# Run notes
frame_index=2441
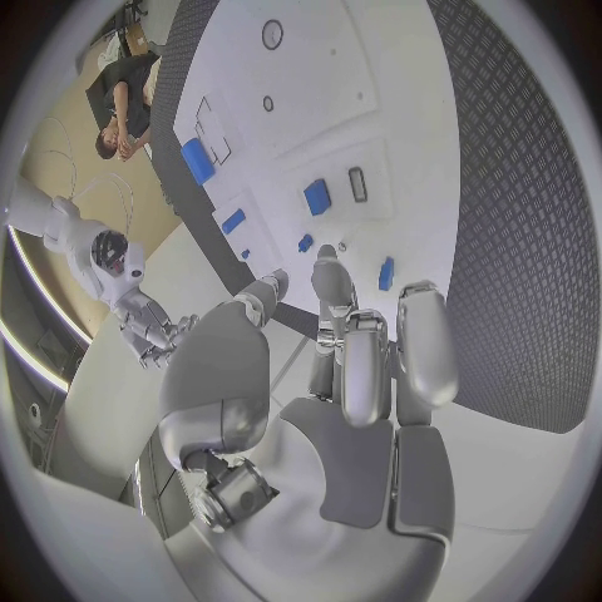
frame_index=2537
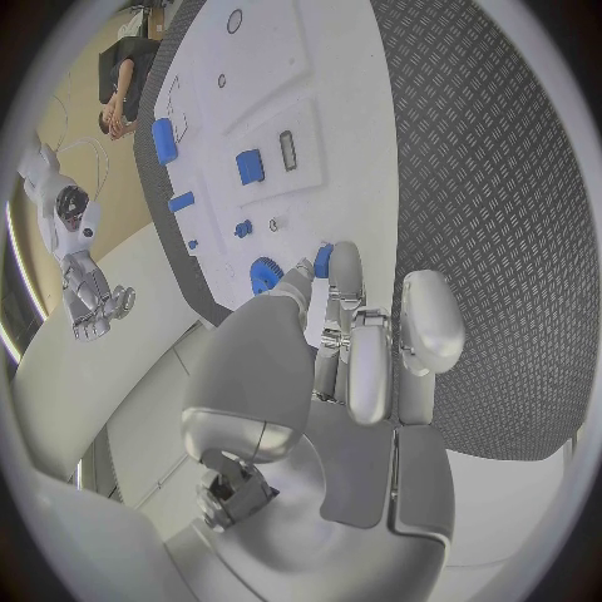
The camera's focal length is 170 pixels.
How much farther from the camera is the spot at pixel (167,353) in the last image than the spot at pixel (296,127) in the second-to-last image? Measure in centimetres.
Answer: 114.7
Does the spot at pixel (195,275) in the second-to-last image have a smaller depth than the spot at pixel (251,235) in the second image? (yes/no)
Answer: no
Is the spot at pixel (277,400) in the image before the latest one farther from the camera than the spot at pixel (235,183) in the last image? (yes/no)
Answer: yes
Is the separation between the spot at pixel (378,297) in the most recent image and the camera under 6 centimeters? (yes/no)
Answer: no
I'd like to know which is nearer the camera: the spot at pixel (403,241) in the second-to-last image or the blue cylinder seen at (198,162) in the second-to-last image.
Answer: spot at pixel (403,241) in the second-to-last image
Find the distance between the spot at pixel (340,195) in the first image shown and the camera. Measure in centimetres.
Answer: 13.8
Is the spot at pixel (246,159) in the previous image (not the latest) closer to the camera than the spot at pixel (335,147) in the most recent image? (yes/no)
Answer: no
